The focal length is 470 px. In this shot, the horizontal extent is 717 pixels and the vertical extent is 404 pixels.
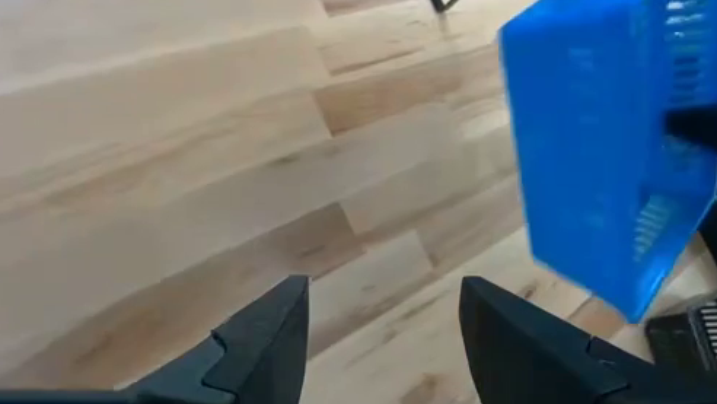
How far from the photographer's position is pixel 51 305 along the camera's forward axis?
25.5 centimetres

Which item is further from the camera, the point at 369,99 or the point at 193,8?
the point at 369,99

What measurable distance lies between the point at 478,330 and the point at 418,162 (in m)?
0.30

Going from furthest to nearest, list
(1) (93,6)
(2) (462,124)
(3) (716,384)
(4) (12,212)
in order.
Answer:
(3) (716,384) → (2) (462,124) → (1) (93,6) → (4) (12,212)

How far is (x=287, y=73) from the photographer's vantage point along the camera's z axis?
35.3 cm

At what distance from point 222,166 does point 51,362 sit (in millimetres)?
149

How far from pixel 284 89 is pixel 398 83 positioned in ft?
0.33

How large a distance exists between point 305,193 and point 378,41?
0.494ft

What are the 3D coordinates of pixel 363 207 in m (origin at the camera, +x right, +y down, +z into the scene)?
(0.004, 0.005, 0.355)

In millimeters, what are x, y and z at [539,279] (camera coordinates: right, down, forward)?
(160, 68, 417)

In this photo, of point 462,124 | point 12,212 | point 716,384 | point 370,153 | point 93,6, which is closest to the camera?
point 12,212

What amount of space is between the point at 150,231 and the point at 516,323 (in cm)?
25.8

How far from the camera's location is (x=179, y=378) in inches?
2.36

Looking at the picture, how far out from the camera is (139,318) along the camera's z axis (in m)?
0.27

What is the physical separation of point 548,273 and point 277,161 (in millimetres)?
261

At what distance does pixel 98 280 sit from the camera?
26.8cm

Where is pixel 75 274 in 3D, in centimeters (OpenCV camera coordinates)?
(-16.2, 4.2, 26.3)

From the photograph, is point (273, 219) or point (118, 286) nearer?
point (118, 286)

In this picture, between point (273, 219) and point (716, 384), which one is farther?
point (716, 384)

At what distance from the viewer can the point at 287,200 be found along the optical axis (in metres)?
0.33

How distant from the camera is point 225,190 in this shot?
0.31 meters

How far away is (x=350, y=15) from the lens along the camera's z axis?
391 mm

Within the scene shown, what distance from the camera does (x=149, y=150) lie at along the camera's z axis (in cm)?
29.7
